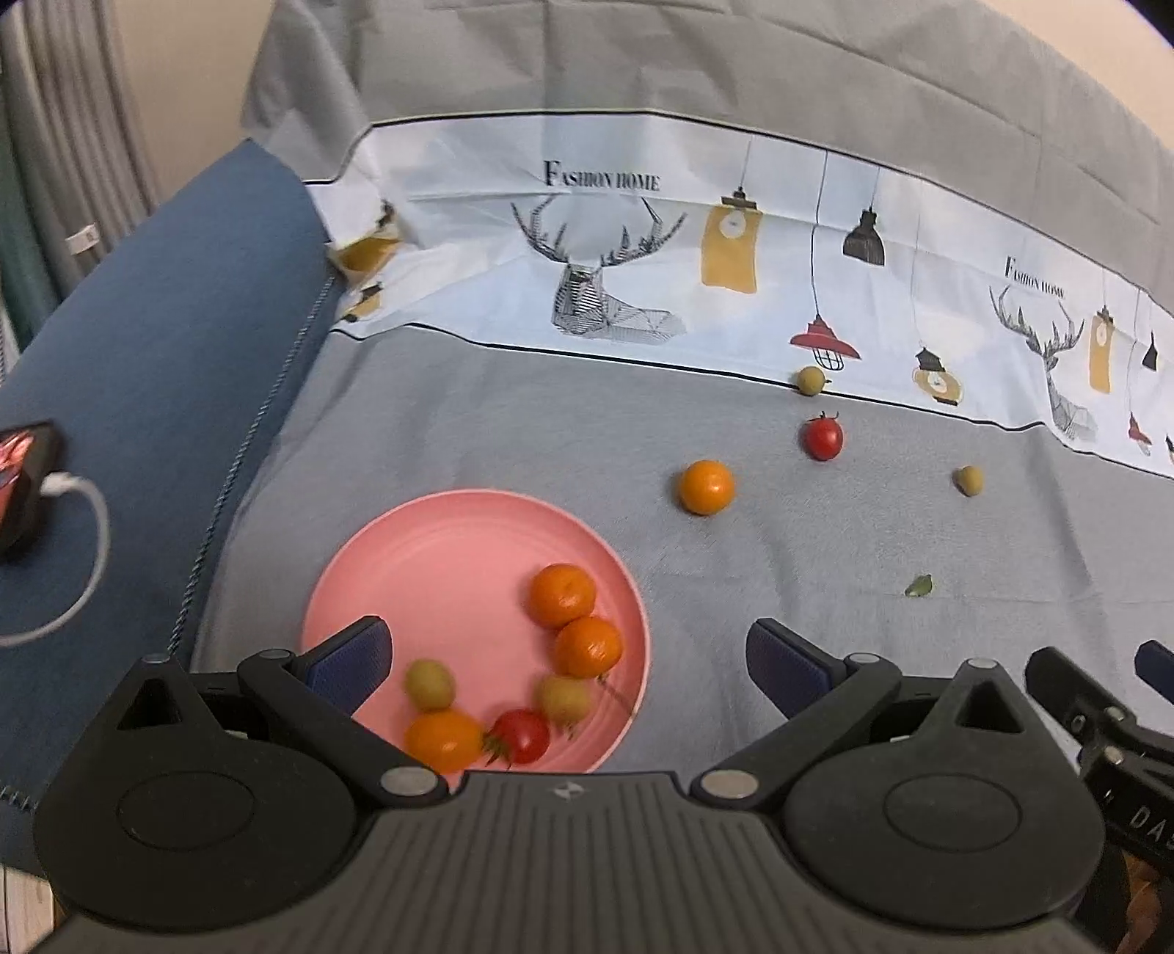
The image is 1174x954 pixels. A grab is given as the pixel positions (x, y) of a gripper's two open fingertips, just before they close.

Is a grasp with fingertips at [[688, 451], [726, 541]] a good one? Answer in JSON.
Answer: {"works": true}

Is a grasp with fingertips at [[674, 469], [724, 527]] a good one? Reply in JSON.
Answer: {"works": true}

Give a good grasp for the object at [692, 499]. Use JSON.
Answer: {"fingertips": [[666, 478], [743, 509]]}

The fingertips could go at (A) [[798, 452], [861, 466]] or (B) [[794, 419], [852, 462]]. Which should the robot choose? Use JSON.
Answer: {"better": "B", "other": "slips"}

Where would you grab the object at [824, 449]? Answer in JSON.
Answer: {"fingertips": [[794, 426], [848, 460]]}

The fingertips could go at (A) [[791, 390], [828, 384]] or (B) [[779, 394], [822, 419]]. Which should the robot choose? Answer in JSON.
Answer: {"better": "A", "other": "misses"}

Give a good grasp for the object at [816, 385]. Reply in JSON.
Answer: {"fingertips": [[786, 376], [829, 396]]}

